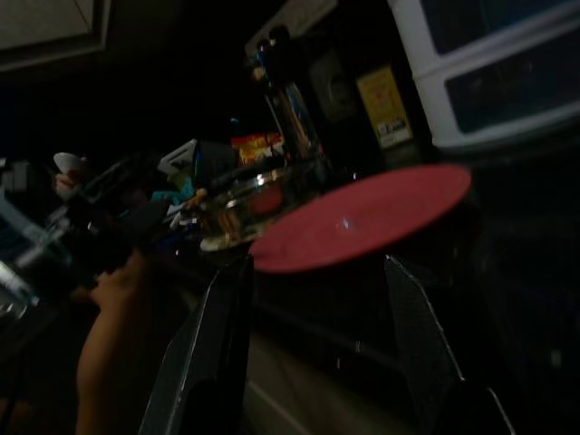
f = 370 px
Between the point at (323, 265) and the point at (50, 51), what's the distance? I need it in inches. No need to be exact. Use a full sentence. The Euclidean distance from the point at (323, 265) to the point at (50, 51) measures 48 in.
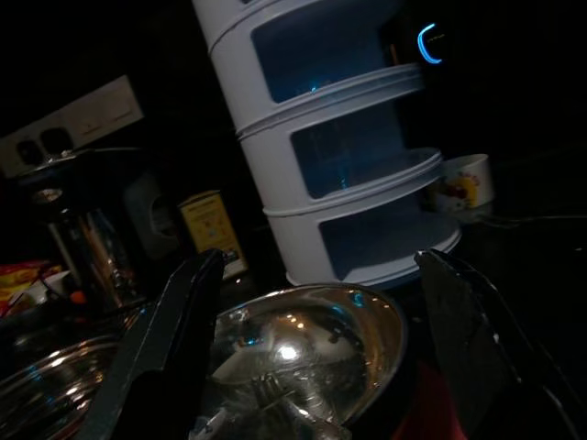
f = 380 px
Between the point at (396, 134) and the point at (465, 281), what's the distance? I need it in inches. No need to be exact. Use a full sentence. The Euclidean distance from the point at (396, 134) to the point at (465, 281) measures 20 in.
